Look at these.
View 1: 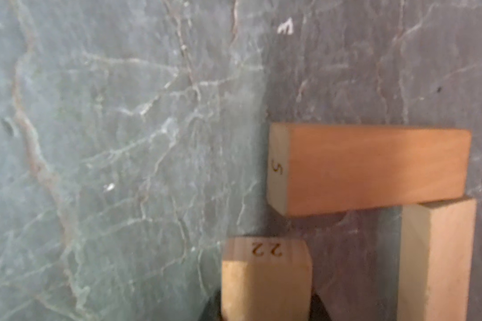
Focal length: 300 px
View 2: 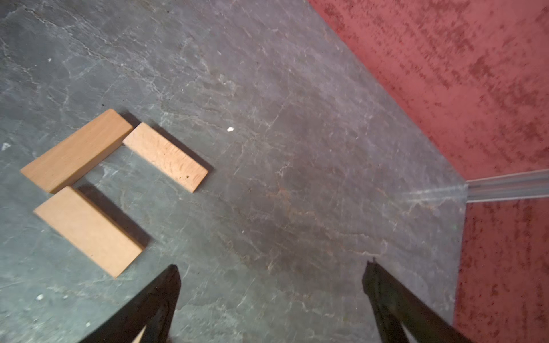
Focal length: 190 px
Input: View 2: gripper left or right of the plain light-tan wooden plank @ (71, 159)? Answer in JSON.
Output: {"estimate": "right"}
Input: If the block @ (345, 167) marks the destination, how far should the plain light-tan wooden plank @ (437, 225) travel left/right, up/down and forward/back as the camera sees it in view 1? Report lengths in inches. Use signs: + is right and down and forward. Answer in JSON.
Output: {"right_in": -1.6, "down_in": -0.9, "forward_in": -0.8}
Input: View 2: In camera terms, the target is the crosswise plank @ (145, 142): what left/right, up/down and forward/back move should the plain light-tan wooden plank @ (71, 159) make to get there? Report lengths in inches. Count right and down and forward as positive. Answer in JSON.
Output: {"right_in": 1.8, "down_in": -0.6, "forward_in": 0.9}
